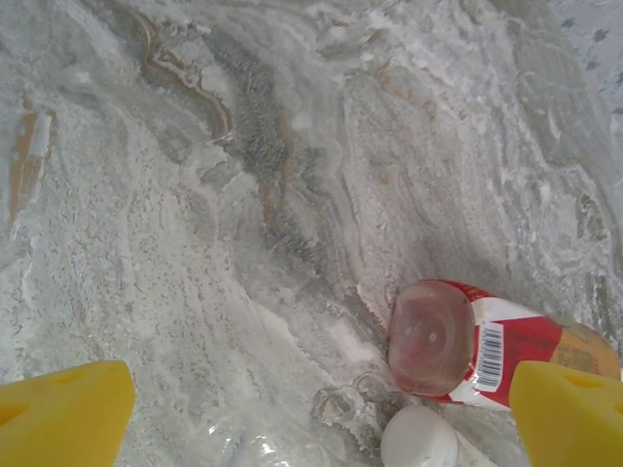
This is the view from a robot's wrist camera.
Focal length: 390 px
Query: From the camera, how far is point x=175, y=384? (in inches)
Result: 7.3 in, roughly.
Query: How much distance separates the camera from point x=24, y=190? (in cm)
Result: 16.8 cm or so.
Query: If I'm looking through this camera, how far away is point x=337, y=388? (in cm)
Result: I'd estimate 22.3 cm.
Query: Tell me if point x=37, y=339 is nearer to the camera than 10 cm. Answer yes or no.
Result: No.
